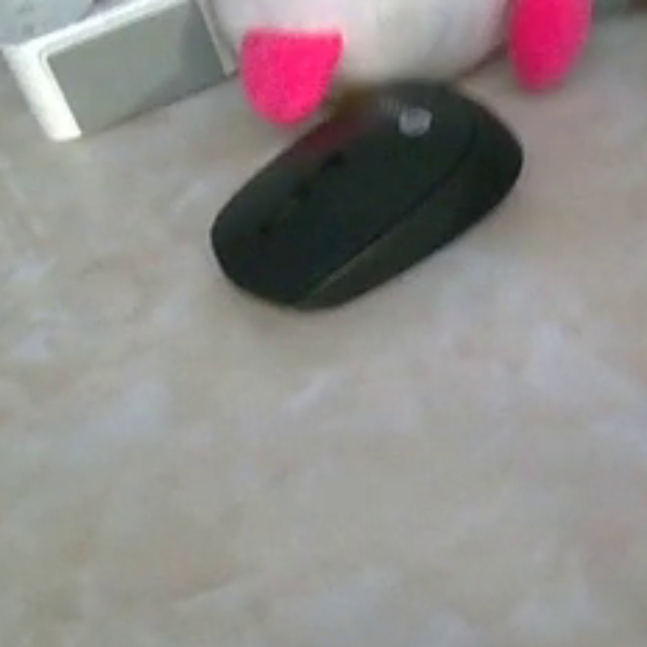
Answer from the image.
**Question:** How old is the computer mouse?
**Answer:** Can't tell from the photo.

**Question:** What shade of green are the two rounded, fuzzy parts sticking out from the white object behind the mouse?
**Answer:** They aren't green; they are bright pink.

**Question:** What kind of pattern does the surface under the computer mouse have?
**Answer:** It has a mottled, marble-like pattern with pale patches.

**Question:** How long is the mouse at pixel (366, 196), measured along its longest visible side? (Unit: inches) Leave out the unit.
**Answer:** 3.4

**Question:** Tell which is farther away: the mouse at pixel (366, 196) or the object at pixel (104, 12).
**Answer:** object at pixel (104, 12)

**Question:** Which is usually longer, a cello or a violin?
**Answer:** A cello.

